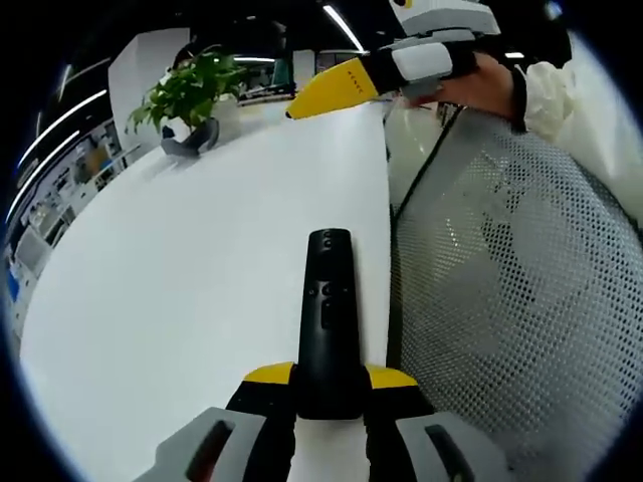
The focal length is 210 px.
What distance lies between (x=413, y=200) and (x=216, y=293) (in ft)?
0.68

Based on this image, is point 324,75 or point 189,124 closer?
point 324,75

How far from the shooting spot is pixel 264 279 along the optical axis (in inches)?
6.81

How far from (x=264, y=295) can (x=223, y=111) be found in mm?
571

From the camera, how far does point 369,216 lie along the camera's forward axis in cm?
22.8

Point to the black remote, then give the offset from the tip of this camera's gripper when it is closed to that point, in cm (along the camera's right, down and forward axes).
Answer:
[329,316], offset (0.1, -1.7, -0.7)

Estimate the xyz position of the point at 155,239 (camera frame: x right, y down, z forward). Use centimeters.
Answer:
(-24.0, -2.4, 21.2)

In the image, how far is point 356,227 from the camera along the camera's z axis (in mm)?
216

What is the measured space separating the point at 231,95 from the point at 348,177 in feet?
1.59

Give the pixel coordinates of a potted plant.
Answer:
(191,95)

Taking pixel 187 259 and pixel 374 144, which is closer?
pixel 187 259

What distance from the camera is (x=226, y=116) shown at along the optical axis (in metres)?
0.45

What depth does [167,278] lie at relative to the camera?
171mm

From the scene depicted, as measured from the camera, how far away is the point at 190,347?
12.7 cm

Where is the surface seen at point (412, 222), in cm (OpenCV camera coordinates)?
(7.7, -3.3, 19.2)

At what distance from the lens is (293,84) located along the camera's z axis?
125.3 centimetres

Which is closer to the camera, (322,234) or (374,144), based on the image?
(322,234)

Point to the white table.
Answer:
(201, 261)

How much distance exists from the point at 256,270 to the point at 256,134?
1.655 feet

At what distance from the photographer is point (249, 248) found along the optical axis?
0.20m
